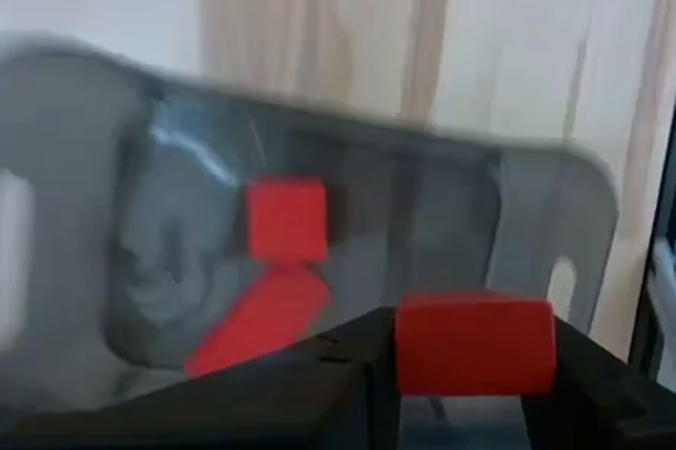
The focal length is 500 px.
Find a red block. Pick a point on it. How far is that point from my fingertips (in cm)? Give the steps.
Where the fingertips would meet: pixel (453, 332), depth ~ 11.0 cm
Red block: pixel (475, 342), depth ~ 8.3 cm
Ahead = object depth - fingertip depth = 8.3 - 11.0 = -2.7 cm
Right of the fingertips ~ 0.1 cm
Down from the fingertips ~ -0.3 cm
Distance = sqrt(ahead**2 + right**2 + down**2) = sqrt((-2.7)**2 + 0.1**2 + (-0.3)**2) = 2.7 cm
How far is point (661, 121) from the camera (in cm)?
25.3
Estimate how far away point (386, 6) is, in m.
0.218
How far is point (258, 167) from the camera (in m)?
0.221
